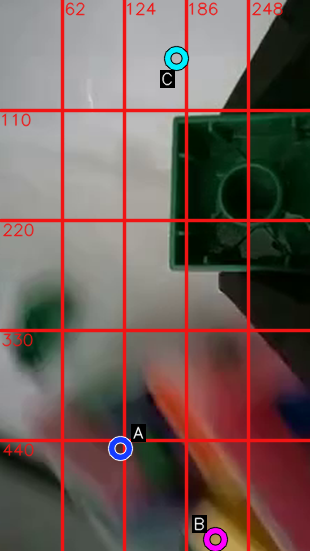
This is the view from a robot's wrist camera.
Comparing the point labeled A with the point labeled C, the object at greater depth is the point labeled A.
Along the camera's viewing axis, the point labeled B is 25.7 centimeters out.
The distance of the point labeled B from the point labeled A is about 7.1 centimeters.
